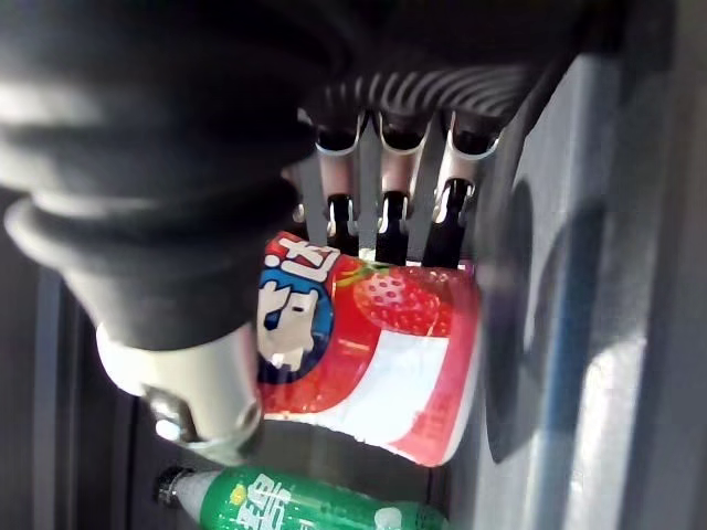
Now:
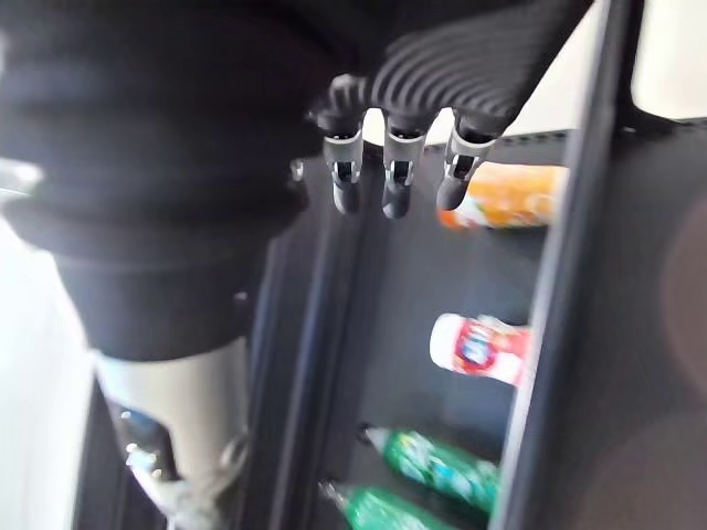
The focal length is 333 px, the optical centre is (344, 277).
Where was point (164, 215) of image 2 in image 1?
on the gripper
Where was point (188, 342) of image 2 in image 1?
on the gripper
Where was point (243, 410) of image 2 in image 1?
on the gripper
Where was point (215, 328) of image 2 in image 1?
on the gripper
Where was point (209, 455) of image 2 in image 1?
on the gripper
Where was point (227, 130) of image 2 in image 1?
on the gripper
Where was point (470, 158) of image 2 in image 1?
on the gripper
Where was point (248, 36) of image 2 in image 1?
on the gripper
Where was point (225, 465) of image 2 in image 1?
on the gripper
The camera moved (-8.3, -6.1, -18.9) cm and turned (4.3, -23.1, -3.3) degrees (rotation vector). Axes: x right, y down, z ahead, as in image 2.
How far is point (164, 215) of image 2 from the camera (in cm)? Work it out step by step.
Match in image 1: it moves with the camera, so can't triangulate
Estimated depth: about 5.1 cm
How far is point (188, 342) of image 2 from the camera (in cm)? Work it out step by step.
Match in image 1: it moves with the camera, so can't triangulate
Estimated depth: about 6.6 cm
